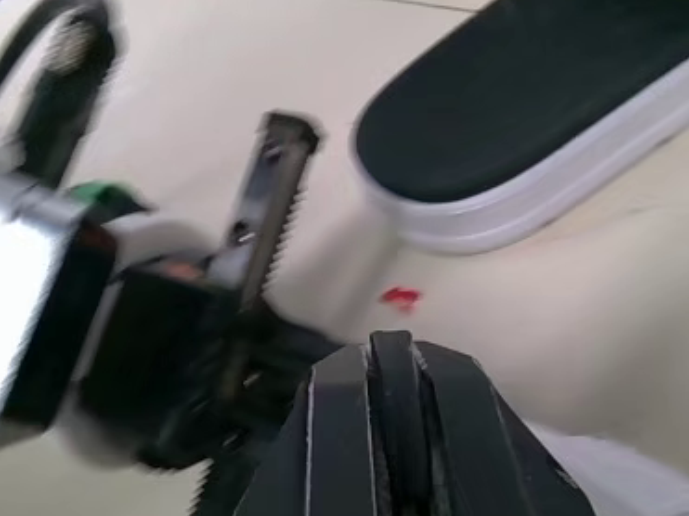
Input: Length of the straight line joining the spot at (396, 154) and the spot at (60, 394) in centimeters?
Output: 14 cm
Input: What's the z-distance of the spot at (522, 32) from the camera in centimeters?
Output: 24 cm
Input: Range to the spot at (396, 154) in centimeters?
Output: 23 cm
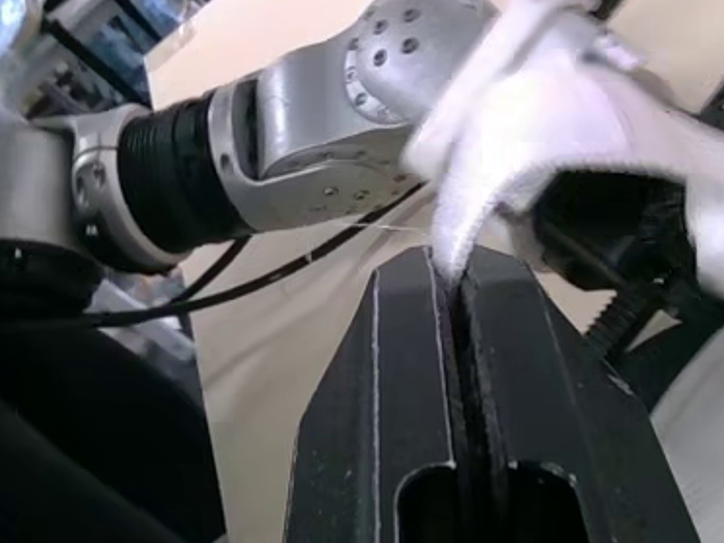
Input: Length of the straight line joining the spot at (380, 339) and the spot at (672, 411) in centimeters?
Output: 11 cm
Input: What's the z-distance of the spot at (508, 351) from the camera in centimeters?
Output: 7 cm
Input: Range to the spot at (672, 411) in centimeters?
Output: 16 cm
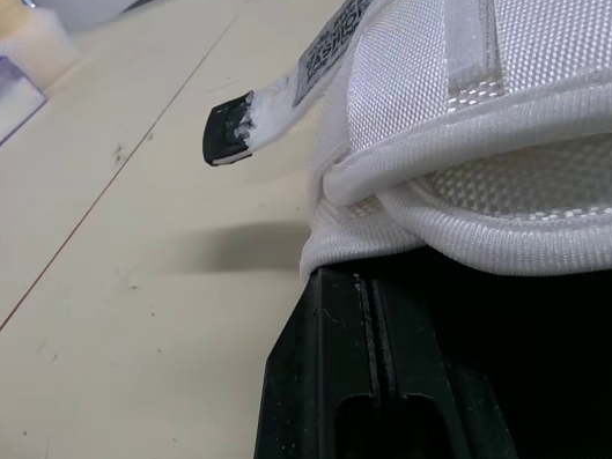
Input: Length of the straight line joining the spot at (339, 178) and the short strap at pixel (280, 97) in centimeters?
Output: 7 cm
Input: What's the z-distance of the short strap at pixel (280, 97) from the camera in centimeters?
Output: 13 cm
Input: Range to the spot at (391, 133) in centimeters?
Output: 7 cm
